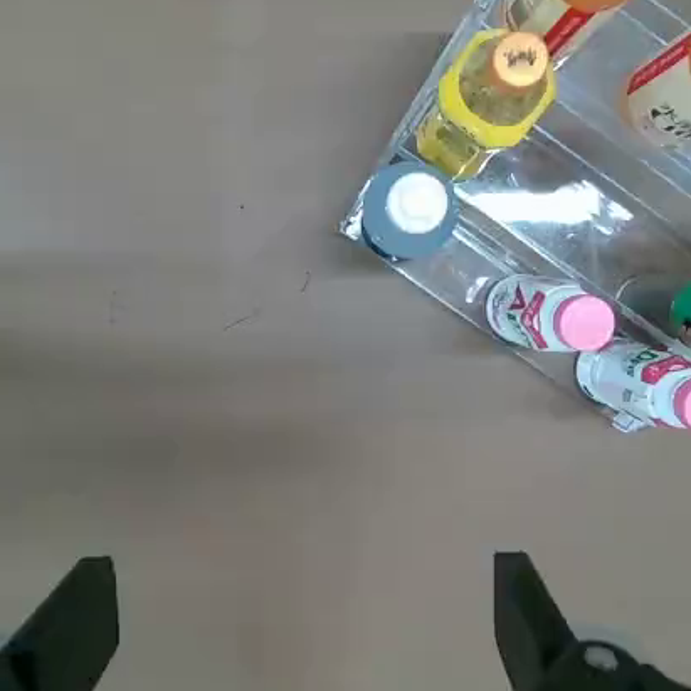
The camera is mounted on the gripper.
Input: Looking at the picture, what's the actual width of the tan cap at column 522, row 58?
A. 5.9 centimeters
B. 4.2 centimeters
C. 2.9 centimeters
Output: C. 2.9 centimeters
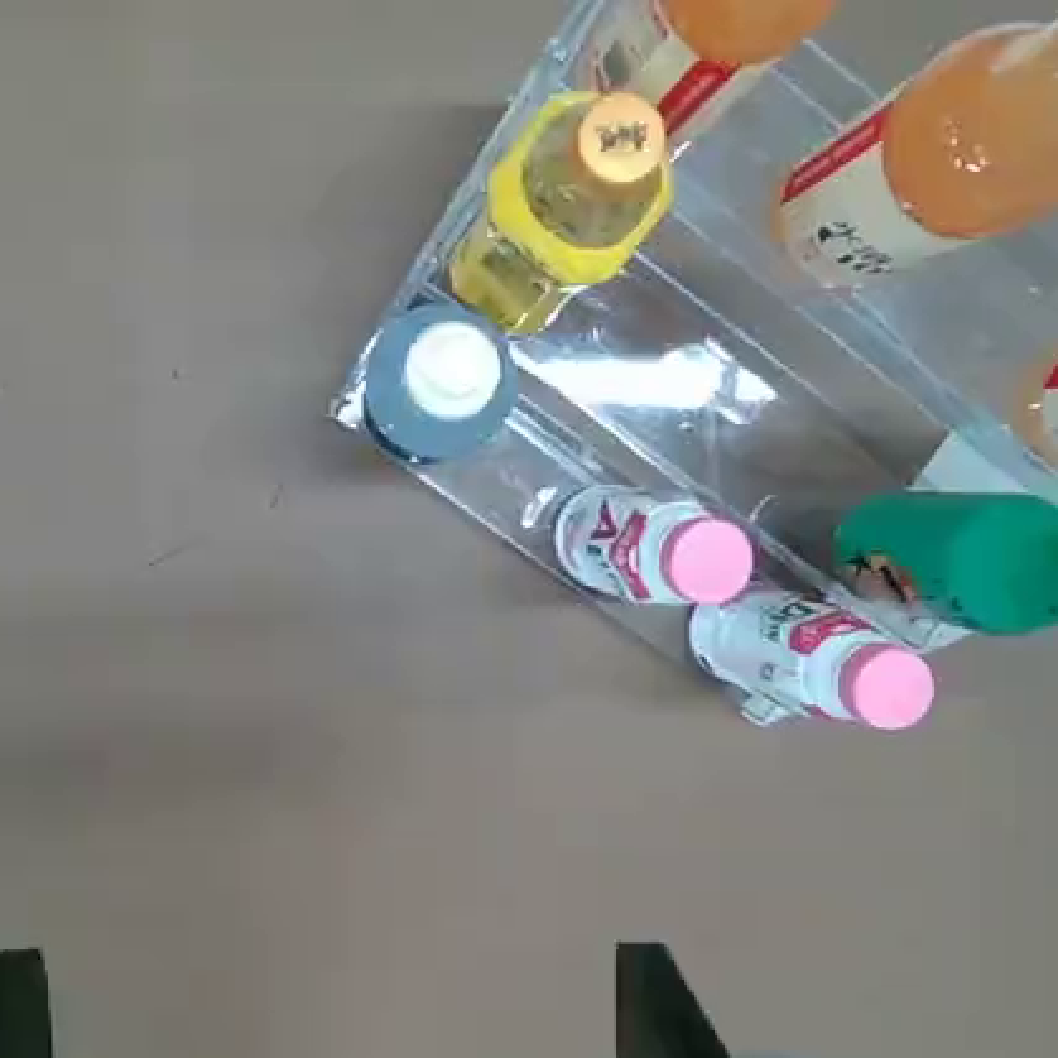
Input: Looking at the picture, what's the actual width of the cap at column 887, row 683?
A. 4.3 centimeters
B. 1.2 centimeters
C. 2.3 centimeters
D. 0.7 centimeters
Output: A. 4.3 centimeters
